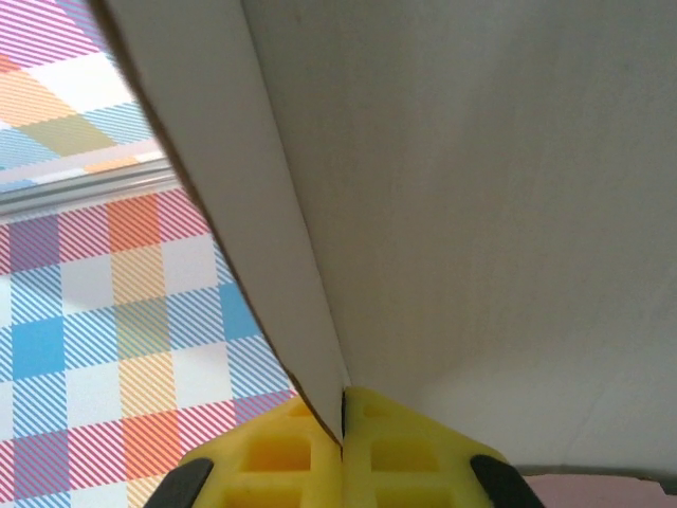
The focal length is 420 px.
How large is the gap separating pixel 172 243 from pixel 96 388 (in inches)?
9.89

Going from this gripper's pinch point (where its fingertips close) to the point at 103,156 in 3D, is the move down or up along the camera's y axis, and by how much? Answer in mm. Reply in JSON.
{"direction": "up", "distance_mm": 188}

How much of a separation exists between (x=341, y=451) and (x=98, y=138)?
64.9 centimetres

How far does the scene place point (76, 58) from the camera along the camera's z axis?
17.41 inches

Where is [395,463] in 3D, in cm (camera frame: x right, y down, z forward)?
(1.1, 3.6, 7.1)

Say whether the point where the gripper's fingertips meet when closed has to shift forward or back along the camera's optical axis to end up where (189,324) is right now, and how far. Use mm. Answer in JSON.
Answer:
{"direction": "forward", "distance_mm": 553}

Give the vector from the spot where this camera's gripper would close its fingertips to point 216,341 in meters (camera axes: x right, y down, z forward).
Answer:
(-0.181, 0.096, 0.544)

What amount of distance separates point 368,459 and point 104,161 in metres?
0.711

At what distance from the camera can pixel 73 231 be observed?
69.2 centimetres

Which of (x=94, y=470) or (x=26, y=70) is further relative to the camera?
(x=94, y=470)

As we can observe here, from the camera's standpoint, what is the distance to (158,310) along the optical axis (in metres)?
0.654

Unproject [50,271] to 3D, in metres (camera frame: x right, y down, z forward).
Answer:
(-0.469, 0.026, 0.682)

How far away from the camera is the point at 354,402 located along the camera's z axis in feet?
0.270

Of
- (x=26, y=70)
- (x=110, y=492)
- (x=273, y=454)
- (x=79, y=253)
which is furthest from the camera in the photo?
(x=79, y=253)

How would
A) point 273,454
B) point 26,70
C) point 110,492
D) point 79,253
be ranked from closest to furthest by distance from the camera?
1. point 273,454
2. point 26,70
3. point 110,492
4. point 79,253

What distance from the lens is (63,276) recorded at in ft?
2.224

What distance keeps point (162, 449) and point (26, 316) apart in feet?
1.031

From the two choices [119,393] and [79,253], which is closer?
[119,393]

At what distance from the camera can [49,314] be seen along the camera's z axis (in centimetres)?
66.8

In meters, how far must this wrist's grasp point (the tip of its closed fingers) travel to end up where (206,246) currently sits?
0.614

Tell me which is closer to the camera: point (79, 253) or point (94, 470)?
point (94, 470)

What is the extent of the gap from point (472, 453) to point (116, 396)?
695mm

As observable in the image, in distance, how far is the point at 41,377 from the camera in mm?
648

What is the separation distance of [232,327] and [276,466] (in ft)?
1.936

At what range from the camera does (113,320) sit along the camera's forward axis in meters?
0.657

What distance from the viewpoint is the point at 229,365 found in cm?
62.7

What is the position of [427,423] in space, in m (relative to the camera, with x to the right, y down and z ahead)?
(0.017, 0.030, 0.074)
